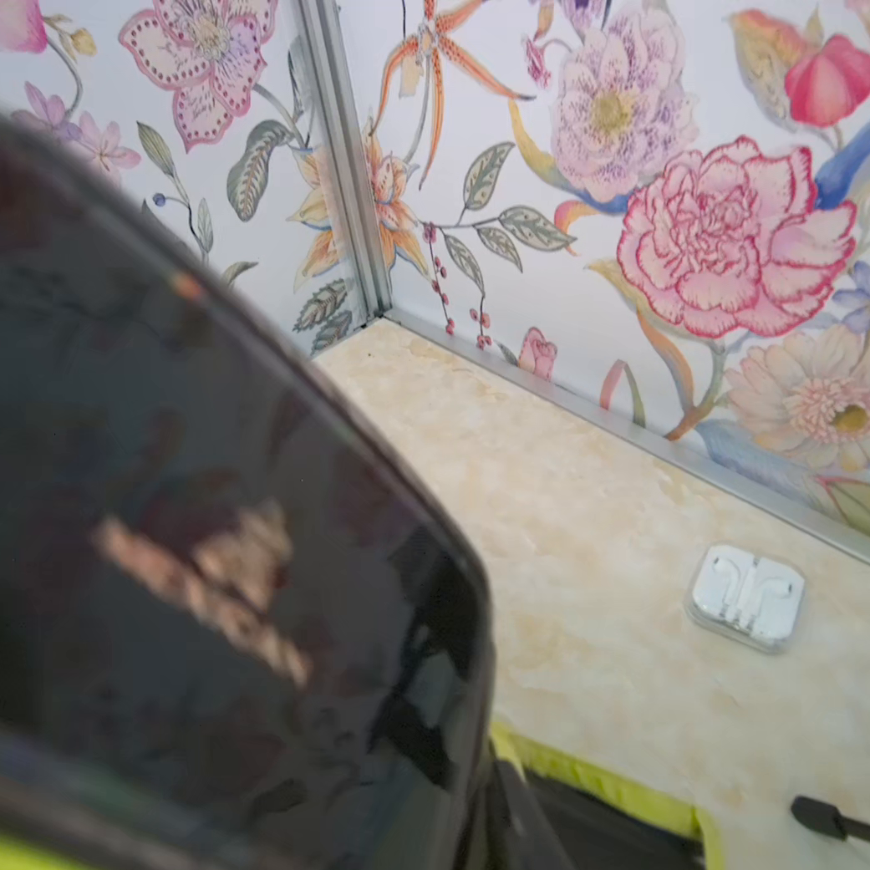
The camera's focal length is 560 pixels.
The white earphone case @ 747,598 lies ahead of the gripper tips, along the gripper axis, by 22.7 centimeters.
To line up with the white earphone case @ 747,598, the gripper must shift right.
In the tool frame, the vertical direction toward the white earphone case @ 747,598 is down.
